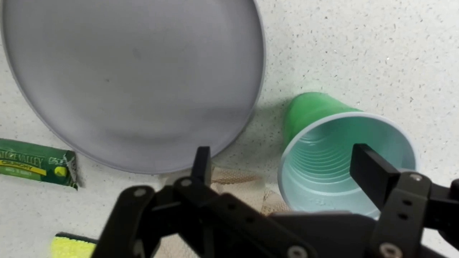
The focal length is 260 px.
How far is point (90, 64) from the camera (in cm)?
28.1
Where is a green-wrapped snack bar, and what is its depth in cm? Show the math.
Pixel: (37, 162)
Edges: (35, 180), (42, 145)
Size in pixels = √((42 − 35)² + (180 − 145)²) = 36 px
Physical size ≈ 4.3 cm
Depth = focal length × physical size / size in pixels = 260 × 4.3 / 36 = 31.1 cm
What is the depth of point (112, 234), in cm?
8.6
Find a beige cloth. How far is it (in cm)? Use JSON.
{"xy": [239, 183], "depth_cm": 30.7}
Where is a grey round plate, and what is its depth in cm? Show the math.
Pixel: (137, 70)
Edges: (19, 86), (260, 86)
Size in pixels = 260 − 19 = 241 px
Physical size ≈ 26.0 cm
Depth = focal length × physical size / size in pixels = 260 × 26.0 / 241 = 28.0 cm
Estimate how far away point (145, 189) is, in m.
0.110
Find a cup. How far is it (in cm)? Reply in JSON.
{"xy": [329, 128], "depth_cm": 27.7}
